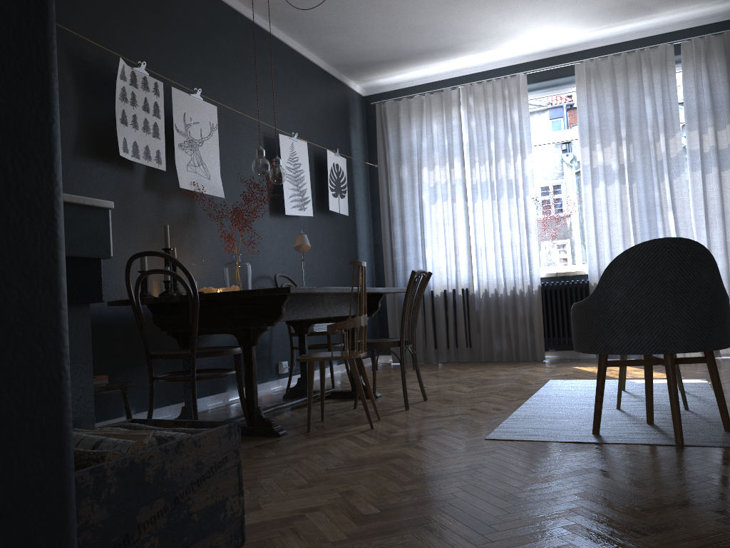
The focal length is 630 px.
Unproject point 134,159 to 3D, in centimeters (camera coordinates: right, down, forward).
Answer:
(-133, -72, 364)

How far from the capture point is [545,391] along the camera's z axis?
13.3ft

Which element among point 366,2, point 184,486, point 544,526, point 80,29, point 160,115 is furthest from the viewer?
point 366,2

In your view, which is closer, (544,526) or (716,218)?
(544,526)

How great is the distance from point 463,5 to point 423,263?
249 cm

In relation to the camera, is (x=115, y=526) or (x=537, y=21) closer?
(x=115, y=526)

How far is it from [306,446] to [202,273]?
1.83 m

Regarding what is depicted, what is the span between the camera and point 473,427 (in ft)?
9.99

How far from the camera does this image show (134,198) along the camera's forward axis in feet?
12.3

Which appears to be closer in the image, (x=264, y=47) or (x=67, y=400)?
(x=67, y=400)

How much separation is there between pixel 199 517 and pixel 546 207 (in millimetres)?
5533

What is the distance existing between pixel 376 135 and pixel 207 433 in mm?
5767

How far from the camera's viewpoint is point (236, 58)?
4.82m

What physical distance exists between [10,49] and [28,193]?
0.24 meters

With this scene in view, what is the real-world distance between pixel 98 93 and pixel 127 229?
774 mm

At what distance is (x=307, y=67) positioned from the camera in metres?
5.86

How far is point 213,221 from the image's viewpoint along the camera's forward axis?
174 inches

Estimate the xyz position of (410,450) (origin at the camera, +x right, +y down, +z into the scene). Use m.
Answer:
(0.19, 0.70, 2.65)

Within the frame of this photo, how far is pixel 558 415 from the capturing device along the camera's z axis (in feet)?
10.5

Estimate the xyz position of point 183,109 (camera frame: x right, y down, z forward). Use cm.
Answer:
(-117, -112, 407)

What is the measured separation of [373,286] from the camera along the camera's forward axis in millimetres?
6894

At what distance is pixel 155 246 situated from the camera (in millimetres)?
3879

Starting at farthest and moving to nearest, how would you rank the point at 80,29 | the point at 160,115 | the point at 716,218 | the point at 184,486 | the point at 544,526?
the point at 716,218
the point at 160,115
the point at 80,29
the point at 544,526
the point at 184,486
